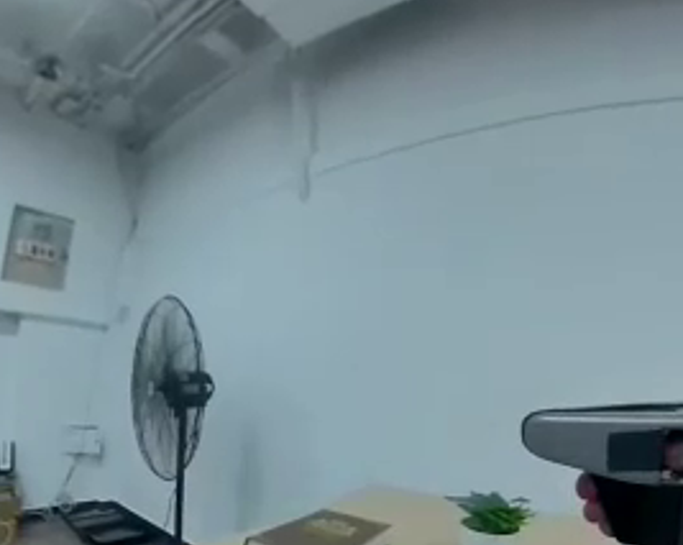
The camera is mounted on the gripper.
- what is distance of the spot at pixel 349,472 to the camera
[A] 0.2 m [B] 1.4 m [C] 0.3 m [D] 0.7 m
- B
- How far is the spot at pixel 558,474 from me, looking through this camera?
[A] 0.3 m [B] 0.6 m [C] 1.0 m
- C
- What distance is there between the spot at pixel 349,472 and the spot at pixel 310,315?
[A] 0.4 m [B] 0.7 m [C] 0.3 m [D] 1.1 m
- B
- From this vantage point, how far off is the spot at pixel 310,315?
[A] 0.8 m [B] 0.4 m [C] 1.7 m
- C
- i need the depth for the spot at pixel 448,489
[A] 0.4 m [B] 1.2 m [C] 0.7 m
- B
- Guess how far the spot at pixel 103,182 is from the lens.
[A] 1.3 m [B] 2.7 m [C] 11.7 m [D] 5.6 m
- B
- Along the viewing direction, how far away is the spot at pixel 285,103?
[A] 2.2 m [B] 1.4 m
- A
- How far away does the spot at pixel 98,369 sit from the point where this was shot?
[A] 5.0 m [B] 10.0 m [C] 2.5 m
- C
